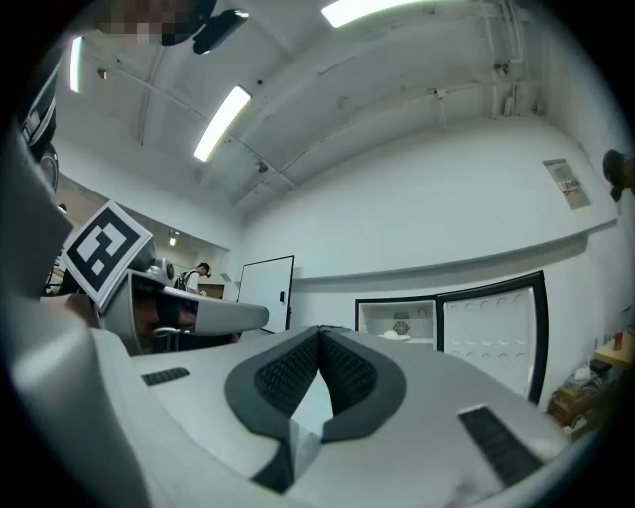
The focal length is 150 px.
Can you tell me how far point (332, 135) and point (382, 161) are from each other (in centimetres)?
66.5

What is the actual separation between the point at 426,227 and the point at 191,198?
3659 millimetres

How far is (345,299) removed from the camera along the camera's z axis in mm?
1480

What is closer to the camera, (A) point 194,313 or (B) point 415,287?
(A) point 194,313

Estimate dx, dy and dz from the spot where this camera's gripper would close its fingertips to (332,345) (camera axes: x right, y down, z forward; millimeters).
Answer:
(16, 6, -20)

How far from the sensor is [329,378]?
3.34 inches

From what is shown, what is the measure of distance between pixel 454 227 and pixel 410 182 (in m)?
0.61

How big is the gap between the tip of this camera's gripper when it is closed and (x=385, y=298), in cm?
71.7

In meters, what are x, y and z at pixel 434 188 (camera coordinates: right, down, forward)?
(1.035, -0.585, 1.089)

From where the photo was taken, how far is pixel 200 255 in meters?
4.11

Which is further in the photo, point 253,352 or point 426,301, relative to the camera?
point 426,301

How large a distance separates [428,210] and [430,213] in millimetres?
33

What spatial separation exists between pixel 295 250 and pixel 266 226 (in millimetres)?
1055

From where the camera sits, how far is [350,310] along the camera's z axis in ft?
4.62

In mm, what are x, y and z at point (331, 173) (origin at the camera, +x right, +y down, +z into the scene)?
(188, -1145, 1993)

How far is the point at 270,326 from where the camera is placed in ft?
5.31

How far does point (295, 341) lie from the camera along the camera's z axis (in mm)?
80

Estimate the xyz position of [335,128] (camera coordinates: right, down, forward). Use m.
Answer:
(0.205, -1.492, 1.486)

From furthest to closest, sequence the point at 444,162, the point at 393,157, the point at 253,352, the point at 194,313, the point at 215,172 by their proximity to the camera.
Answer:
the point at 215,172, the point at 393,157, the point at 444,162, the point at 194,313, the point at 253,352

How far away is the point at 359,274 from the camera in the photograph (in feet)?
4.48

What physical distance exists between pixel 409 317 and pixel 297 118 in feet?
7.20

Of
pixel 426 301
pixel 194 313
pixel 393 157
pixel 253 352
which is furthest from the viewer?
pixel 393 157

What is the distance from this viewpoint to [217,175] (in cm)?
226.5

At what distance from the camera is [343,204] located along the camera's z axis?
1687 mm

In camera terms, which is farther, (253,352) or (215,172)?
(215,172)

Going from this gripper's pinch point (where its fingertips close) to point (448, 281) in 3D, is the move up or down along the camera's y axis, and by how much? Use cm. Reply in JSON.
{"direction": "down", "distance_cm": 17.1}

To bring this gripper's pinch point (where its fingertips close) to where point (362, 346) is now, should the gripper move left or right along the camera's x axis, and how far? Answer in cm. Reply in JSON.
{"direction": "right", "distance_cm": 3.1}
